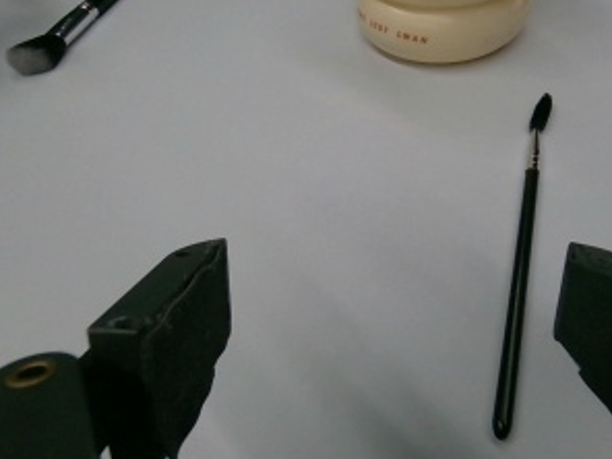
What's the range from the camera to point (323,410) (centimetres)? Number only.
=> 14.4
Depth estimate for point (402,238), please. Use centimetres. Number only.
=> 18.0
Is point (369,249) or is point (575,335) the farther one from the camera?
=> point (369,249)
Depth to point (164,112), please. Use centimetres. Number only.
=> 26.5
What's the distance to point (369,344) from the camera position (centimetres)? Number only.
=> 15.5
